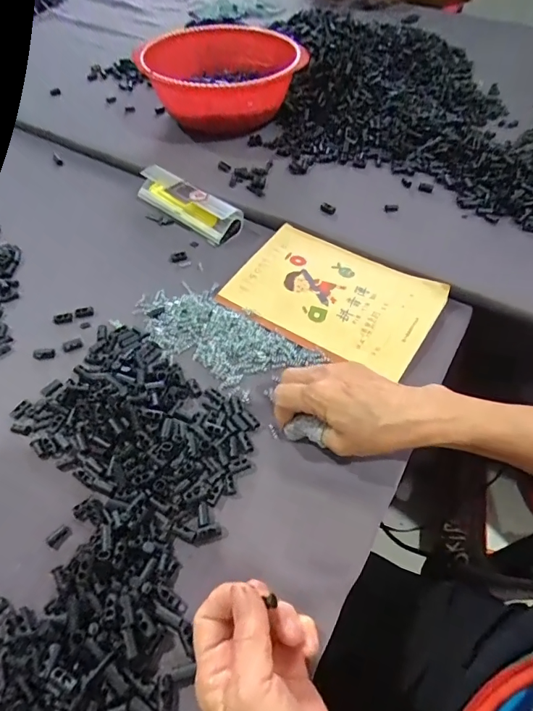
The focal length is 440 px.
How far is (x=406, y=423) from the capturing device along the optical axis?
0.310 metres

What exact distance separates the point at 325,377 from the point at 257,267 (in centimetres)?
20.4

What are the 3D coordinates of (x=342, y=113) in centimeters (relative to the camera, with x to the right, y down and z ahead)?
(11.5, -36.7, 66.2)

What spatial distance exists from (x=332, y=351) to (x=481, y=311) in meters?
0.168

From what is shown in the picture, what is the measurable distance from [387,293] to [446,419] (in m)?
0.191

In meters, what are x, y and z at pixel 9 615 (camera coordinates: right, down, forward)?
(-0.176, 0.178, 0.299)

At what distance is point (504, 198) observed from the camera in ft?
1.799

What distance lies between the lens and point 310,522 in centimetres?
33.9

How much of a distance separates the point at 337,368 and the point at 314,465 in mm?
86

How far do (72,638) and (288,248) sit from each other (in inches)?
16.31

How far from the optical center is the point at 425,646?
0.349 metres

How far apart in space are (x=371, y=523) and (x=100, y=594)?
0.199 meters

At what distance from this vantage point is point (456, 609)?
1.233ft

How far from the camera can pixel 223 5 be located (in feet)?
3.395

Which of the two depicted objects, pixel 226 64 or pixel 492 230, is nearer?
pixel 492 230

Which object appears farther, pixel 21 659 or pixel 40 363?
pixel 40 363

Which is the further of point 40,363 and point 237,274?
point 237,274

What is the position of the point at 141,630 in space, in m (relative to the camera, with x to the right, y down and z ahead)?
(-0.080, 0.177, 0.281)

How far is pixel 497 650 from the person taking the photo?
0.335m

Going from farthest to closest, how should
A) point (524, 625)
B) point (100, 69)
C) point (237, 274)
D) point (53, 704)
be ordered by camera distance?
point (100, 69) → point (237, 274) → point (524, 625) → point (53, 704)

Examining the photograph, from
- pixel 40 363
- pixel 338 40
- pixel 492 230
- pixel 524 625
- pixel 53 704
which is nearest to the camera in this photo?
pixel 53 704

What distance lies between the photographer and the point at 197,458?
0.358m

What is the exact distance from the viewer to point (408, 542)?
2.691 ft
